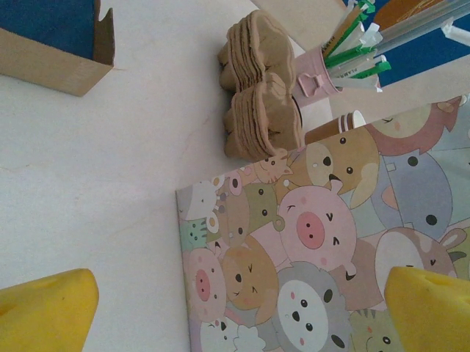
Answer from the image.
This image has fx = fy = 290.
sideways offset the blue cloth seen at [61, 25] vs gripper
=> Left: 15.3 cm.
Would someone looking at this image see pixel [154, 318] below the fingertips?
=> Yes.
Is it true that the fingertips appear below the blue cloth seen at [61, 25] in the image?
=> Yes.
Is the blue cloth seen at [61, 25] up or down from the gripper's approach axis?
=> Up.
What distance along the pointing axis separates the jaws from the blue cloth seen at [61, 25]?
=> ~20.8 cm.
